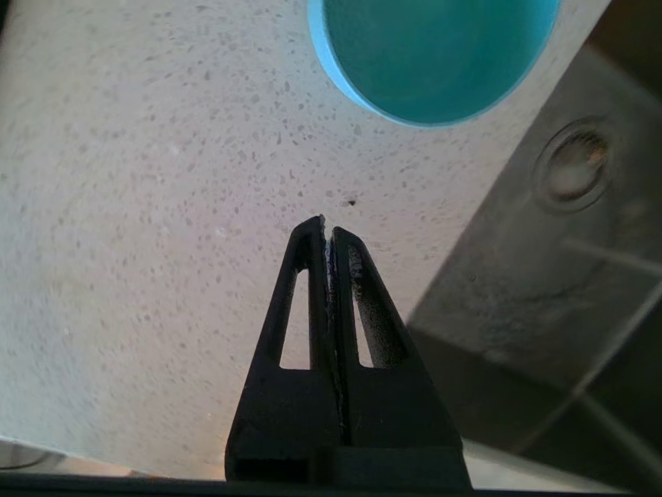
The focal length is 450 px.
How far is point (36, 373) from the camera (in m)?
0.286
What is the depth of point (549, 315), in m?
0.619
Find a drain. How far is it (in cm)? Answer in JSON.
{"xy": [570, 178], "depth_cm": 54.7}
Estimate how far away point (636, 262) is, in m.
0.613
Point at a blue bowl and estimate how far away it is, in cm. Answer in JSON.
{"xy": [426, 59], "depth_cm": 25.5}
